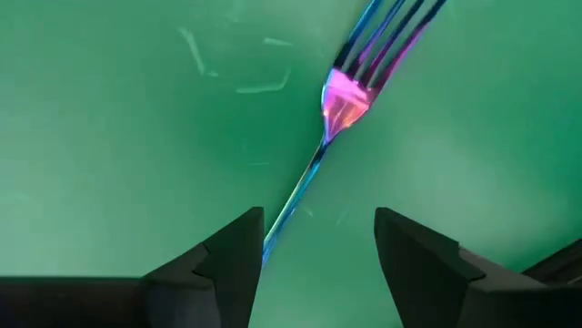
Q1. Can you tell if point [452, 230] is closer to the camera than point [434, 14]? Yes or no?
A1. no

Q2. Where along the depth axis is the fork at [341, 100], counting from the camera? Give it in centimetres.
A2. Roughly 12.3 cm from the viewpoint.

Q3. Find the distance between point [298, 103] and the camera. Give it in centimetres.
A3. Roughly 12.3 cm from the viewpoint.

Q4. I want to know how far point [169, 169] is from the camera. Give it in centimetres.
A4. 13.2 cm, roughly.

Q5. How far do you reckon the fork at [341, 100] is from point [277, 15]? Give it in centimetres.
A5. Close to 4.1 cm.

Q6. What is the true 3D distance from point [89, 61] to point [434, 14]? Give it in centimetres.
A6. Looks like 13.6 cm.

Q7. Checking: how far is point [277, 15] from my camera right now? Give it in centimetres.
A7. Approximately 11.2 cm.

